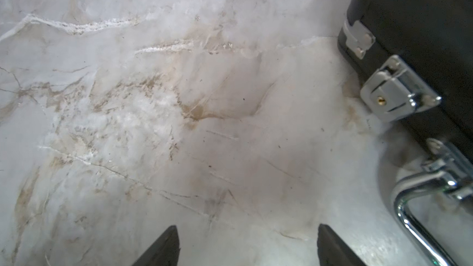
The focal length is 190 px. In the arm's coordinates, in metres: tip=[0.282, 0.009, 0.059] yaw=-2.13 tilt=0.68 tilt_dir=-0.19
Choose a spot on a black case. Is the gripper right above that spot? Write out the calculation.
Black case: pixel (438, 16)
Going straight down, the gripper lands at: (267, 212)
Offset right in the image ≈ 0.079 m
Offset up in the image ≈ 0.086 m
Image right, in the arm's axes = (cos(yaw), sin(yaw)) = (cos(-2.13), sin(-2.13)) = (-0.531, -0.848)
Image up, in the arm's axes = (-sin(yaw), cos(yaw)) = (0.848, -0.531)
Move = offset right · image right + offset up · image up = 0.079 · (-0.531, -0.848) + 0.086 · (0.848, -0.531) = (0.031, -0.113) m
Target = tip + move = (0.282, 0.009) + (0.031, -0.113) = (0.313, -0.104) m
Distance to move = √(0.031² + (-0.113)²) = 0.117 m
Lined up (within 0.02 m)? 0.117 ≥ 0.02, so no
